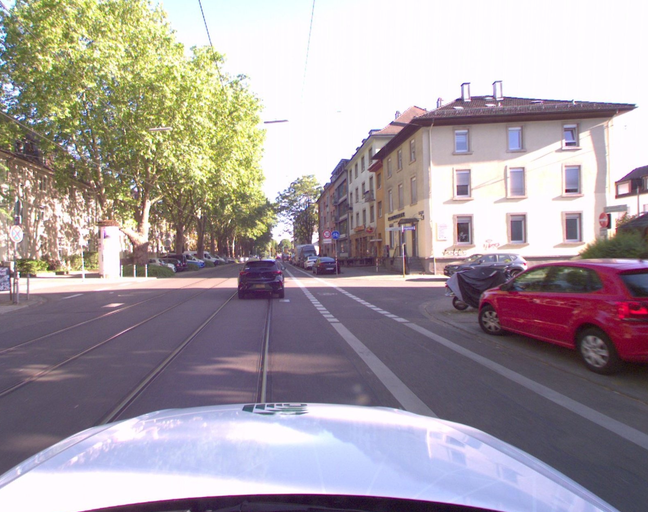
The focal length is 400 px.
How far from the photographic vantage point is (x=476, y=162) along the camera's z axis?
27021mm

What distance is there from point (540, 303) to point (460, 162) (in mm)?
22032

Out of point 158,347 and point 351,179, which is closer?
point 158,347

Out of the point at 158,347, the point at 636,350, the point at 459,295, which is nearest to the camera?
the point at 636,350

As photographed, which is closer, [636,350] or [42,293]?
[636,350]

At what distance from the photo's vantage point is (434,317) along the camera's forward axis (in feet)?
34.4

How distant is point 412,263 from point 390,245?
24.0 ft

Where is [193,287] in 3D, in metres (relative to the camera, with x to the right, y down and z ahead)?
(-6.62, 1.58, 19.12)

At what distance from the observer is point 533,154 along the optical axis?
89.1ft

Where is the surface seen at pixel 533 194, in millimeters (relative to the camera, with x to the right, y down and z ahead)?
(12971, -3884, 27166)

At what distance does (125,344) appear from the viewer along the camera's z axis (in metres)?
6.66

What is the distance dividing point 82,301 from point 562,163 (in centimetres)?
2832

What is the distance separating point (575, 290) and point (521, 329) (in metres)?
1.17

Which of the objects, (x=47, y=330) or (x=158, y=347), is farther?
(x=47, y=330)

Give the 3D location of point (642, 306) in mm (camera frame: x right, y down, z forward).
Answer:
(3621, 569, 5163)

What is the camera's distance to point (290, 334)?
7738mm

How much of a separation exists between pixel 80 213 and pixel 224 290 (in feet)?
116

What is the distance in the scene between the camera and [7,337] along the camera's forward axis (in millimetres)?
7239

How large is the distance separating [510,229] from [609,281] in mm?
22940

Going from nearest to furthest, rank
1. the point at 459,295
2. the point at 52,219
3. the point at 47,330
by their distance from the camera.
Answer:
the point at 47,330 < the point at 459,295 < the point at 52,219

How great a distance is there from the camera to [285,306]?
12.1m

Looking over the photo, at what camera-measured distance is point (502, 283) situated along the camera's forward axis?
761 cm

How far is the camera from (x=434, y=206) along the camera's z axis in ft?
88.6
